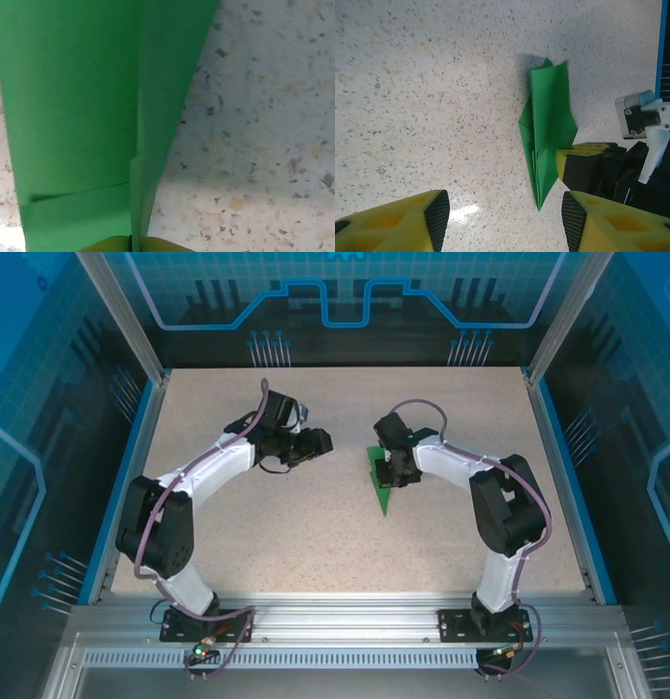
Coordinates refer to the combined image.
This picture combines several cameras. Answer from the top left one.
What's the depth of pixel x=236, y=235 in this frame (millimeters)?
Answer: 123 millimeters.
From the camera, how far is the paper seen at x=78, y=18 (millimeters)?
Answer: 105 millimeters.
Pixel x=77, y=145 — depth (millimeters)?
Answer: 113 millimeters.
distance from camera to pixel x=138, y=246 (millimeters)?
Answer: 82 millimeters.
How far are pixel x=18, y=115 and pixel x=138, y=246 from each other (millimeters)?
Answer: 55 millimeters.
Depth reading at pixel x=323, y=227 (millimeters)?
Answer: 123 millimeters.
